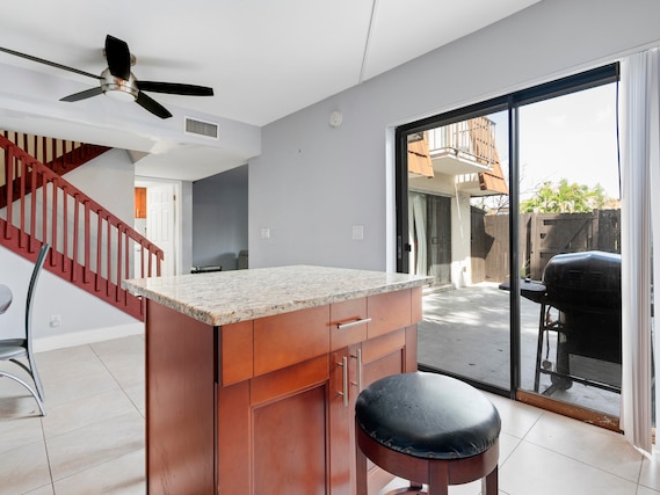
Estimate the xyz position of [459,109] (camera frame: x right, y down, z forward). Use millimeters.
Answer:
(981, -1042, 2576)

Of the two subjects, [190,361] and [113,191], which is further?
[113,191]

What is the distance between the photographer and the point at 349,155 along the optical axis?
326 cm

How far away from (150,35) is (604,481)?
3671 mm

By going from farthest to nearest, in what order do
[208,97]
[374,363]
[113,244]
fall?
[113,244], [208,97], [374,363]

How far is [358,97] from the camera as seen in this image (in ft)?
10.4

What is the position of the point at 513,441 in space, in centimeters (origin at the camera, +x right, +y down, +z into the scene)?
(101, 107, 188)

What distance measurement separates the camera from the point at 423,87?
8.78 ft

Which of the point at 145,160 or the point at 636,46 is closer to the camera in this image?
the point at 636,46

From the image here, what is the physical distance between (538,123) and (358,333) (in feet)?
6.49

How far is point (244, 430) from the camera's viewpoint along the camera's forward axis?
3.10 ft

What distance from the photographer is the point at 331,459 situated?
3.82 feet

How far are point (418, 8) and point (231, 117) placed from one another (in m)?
2.50

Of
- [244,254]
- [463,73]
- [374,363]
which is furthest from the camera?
[244,254]

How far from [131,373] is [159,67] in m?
2.56

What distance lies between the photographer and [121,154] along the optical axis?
4842 mm

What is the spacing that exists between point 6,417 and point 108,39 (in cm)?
242

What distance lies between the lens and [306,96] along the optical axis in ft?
11.3

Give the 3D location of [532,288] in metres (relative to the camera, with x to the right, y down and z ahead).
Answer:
(1.37, 0.27, 2.30)

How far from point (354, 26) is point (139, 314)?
385 cm

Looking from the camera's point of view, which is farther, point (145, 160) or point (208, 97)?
point (145, 160)

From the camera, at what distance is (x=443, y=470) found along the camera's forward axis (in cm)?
85

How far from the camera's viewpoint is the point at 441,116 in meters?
2.68
